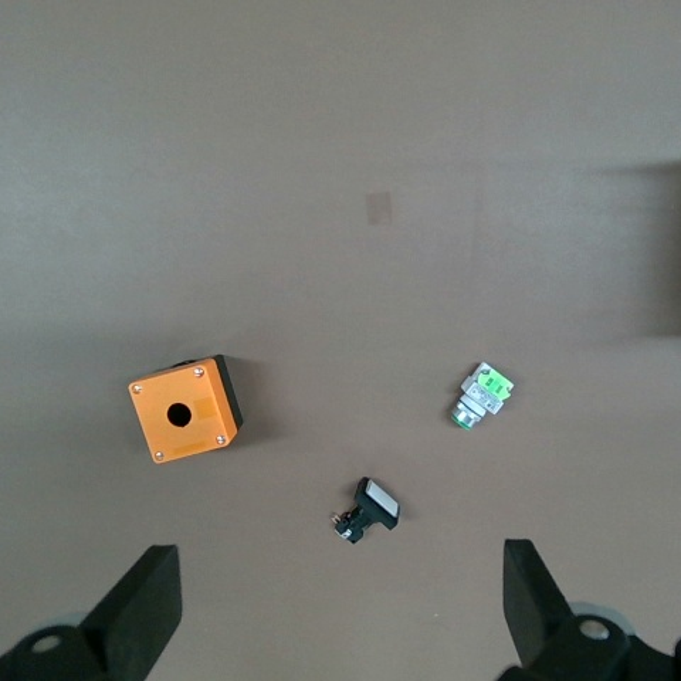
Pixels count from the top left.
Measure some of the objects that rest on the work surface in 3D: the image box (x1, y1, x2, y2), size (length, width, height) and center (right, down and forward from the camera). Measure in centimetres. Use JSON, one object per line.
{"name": "orange box", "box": [129, 355, 243, 464], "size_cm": [8.0, 8.0, 6.4], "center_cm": [-13.8, 5.8, 52.8]}
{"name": "black switch component", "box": [332, 477, 400, 543], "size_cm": [6.5, 5.1, 3.6], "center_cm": [2.4, 17.6, 55.4]}

